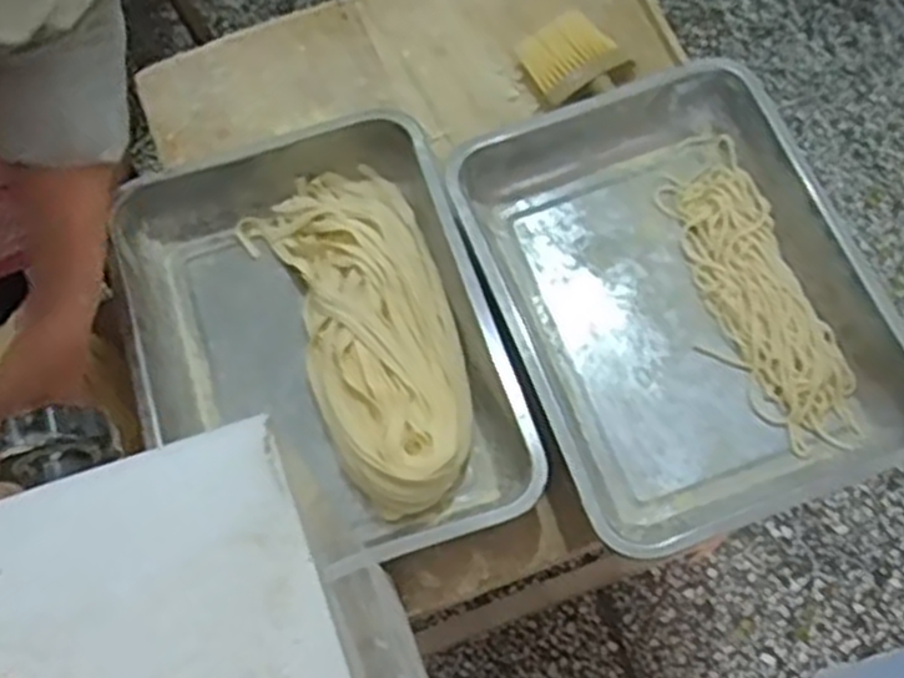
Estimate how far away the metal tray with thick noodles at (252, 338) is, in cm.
77.8
